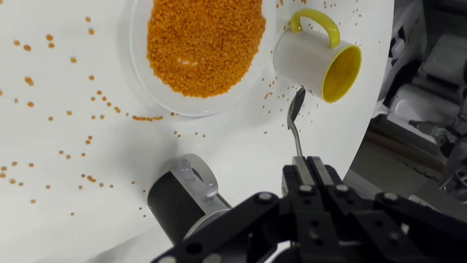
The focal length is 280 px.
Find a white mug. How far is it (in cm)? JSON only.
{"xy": [319, 64], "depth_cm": 36.1}
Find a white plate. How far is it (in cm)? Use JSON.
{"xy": [185, 106], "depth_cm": 34.1}
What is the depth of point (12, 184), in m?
0.272
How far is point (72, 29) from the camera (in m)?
0.241
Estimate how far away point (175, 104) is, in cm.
33.0
